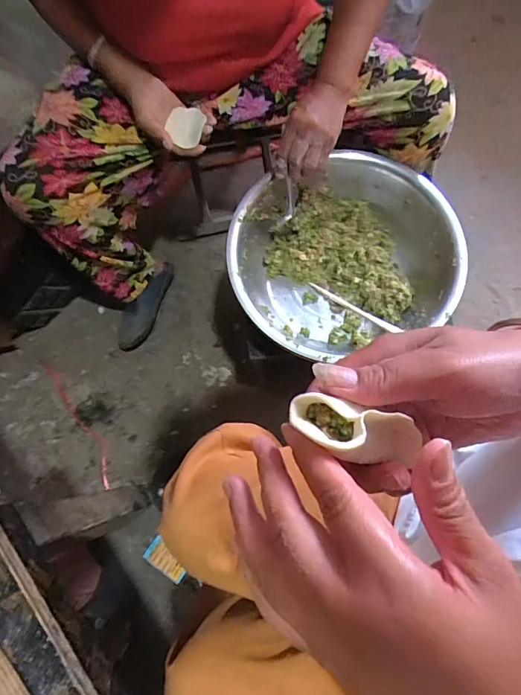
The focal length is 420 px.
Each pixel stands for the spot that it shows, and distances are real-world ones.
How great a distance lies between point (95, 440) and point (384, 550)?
871 mm

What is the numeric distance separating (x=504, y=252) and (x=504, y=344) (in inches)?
38.23

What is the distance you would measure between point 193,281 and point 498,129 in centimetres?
100.2

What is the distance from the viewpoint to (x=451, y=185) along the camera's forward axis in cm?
101.6

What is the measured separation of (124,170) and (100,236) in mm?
122

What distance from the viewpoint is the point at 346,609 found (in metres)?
0.156

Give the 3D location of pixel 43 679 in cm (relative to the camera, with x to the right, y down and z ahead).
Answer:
(-15.7, 24.1, 30.4)

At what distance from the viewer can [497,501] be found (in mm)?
281

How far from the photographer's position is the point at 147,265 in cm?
93.0

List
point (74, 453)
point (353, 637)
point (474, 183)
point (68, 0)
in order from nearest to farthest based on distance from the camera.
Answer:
point (353, 637)
point (68, 0)
point (74, 453)
point (474, 183)

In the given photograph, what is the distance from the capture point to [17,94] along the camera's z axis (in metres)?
0.602

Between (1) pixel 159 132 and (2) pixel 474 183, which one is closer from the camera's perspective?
(1) pixel 159 132

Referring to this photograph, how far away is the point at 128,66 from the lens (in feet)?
1.943

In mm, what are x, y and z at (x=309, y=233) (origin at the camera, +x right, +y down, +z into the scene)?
(79, -183, 672)

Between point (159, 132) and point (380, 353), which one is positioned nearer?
point (380, 353)

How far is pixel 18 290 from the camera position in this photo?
0.849m

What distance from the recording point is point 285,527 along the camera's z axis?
178 mm

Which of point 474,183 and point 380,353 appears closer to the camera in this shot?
point 380,353

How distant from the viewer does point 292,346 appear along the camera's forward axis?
0.574 meters

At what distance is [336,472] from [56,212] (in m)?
0.591

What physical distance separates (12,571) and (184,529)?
0.135 meters

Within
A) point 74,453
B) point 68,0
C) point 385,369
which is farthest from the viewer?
point 74,453

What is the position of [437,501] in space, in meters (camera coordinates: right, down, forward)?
(0.072, 0.063, 0.170)
